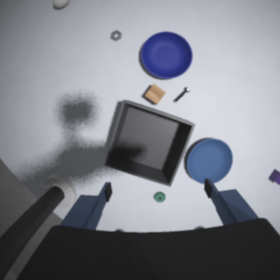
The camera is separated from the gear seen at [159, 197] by 0.359 m.
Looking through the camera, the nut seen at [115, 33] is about 0.290 m away.
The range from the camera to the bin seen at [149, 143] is 0.333 m.
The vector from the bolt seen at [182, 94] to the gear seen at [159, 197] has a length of 0.227 m.
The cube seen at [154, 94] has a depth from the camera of 0.288 m.
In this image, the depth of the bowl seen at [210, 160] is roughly 0.327 m.
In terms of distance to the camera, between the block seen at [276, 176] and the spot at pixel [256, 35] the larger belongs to the block seen at [276, 176].
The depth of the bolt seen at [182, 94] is 0.302 m.
